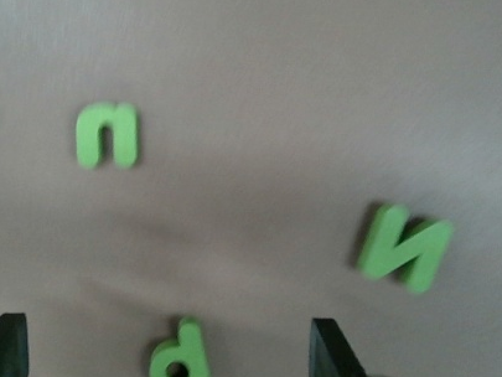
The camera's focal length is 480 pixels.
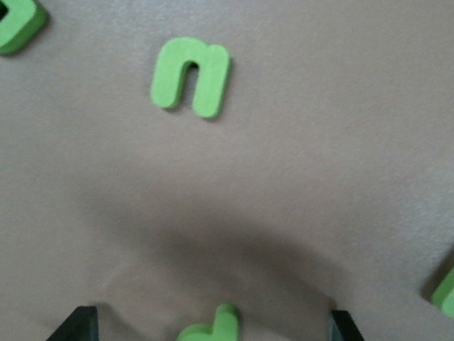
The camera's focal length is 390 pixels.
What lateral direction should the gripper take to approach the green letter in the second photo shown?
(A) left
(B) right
(A) left
